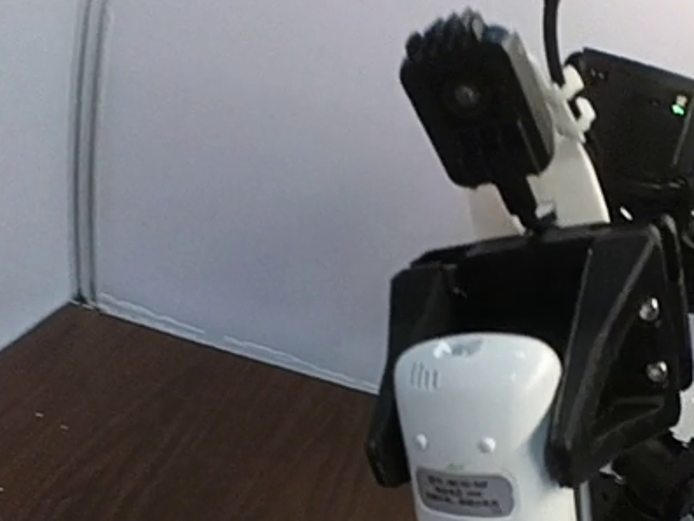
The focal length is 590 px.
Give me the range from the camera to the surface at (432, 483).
133 millimeters
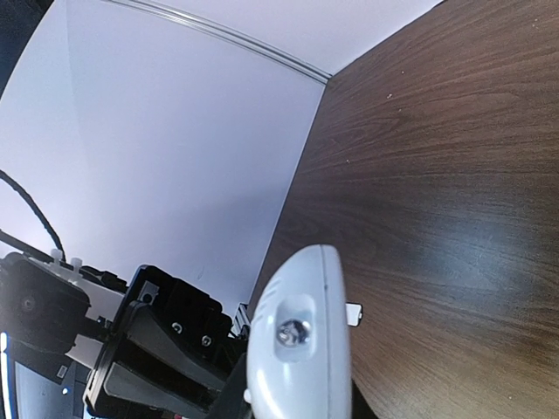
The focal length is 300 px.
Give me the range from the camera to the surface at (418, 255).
294 millimeters
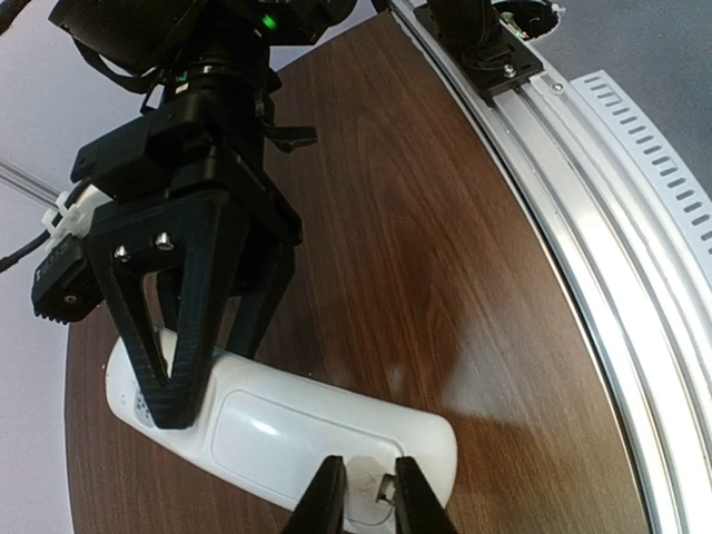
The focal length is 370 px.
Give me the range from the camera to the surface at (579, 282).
220 millimeters
